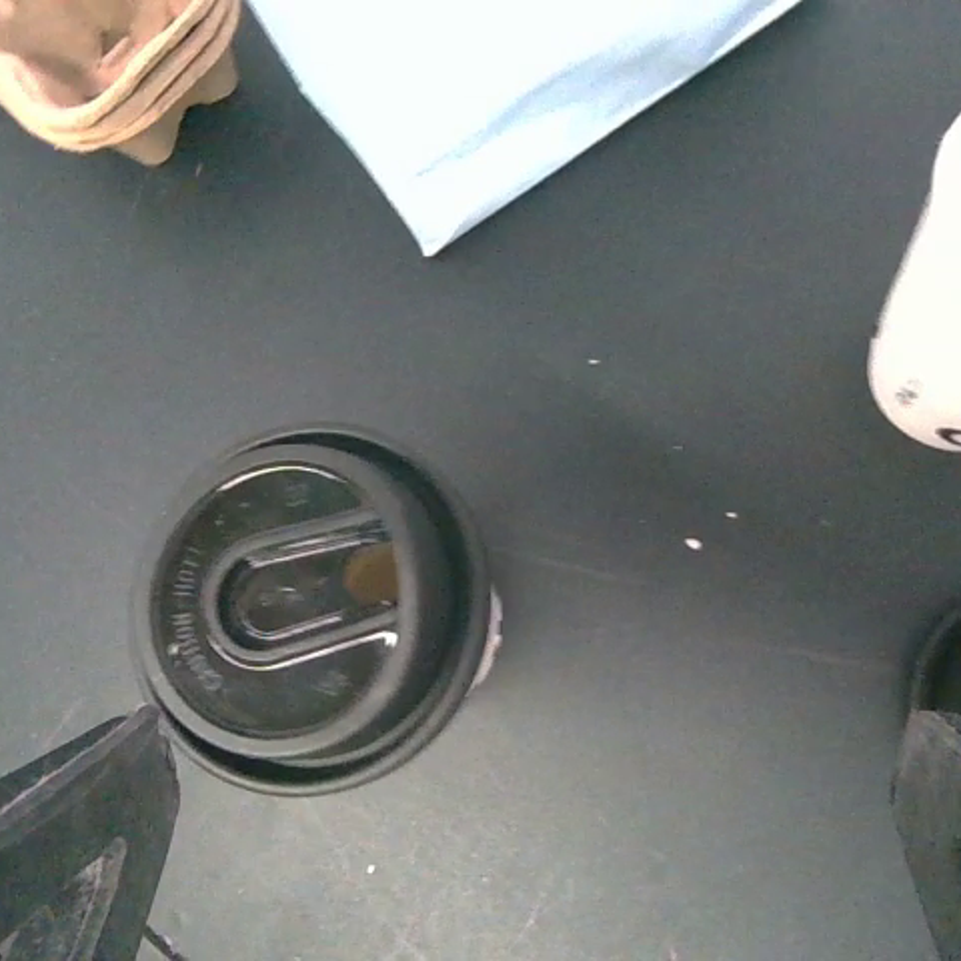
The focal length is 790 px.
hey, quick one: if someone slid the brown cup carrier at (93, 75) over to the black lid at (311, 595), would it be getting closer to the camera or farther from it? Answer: closer
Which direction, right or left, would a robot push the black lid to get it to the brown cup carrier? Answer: left
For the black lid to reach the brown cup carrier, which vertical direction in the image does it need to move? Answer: up
